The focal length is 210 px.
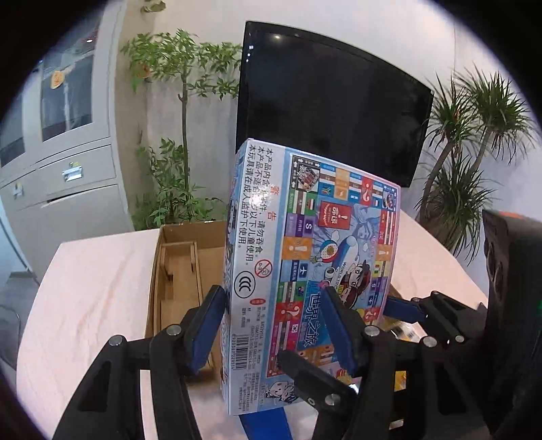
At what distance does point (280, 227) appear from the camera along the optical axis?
0.115m

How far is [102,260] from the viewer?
412 millimetres

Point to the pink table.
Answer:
[95, 288]

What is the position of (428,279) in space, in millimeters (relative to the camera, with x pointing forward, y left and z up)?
(483, -467, -139)

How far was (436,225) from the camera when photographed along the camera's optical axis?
1.098 m

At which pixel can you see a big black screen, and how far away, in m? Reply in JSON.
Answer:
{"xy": [332, 98], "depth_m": 0.708}

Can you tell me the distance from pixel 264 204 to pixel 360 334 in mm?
79

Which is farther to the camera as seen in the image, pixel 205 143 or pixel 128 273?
pixel 205 143

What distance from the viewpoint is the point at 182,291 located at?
350 mm

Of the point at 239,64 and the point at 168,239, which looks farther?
the point at 239,64

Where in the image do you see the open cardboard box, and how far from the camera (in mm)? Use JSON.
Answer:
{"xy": [176, 271], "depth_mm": 386}

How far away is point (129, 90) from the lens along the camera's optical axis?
497 millimetres

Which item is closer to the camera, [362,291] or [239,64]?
[362,291]

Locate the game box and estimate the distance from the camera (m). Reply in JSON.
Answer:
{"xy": [305, 257], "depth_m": 0.122}

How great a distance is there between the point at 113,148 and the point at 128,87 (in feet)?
0.845

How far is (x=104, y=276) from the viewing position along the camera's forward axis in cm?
37.4

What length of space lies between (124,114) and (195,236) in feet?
1.806

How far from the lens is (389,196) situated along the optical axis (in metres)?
0.146

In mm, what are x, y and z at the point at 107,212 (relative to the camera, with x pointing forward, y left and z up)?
(604, 620, 78)

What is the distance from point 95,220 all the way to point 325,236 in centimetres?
86.3

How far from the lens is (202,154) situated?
0.978 m
